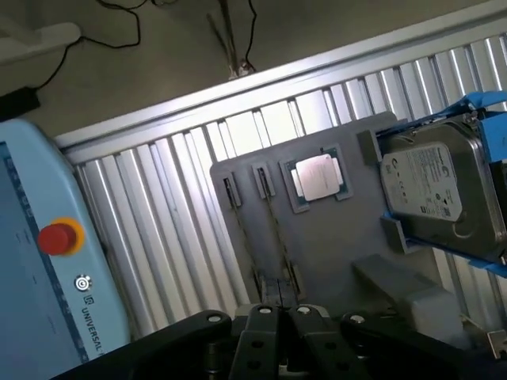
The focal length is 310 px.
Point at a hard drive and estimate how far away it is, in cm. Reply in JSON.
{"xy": [432, 185], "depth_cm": 24.2}
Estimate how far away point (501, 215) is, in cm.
18.7
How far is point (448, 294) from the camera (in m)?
0.20
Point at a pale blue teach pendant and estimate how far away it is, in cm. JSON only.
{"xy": [40, 277], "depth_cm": 30.9}
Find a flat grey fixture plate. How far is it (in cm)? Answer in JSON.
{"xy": [333, 245], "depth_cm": 33.6}
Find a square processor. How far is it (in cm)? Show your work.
Pixel: (317, 176)
Endpoints: (294, 184), (341, 170)
Size in pixels = √((341 − 294)² + (184 − 170)²) = 49 px
True size ≈ 5.1 cm
Distance = focal length × true size ÷ size in pixels = 310 × 5.1 ÷ 49 = 32.3 cm
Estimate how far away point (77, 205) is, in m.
0.30
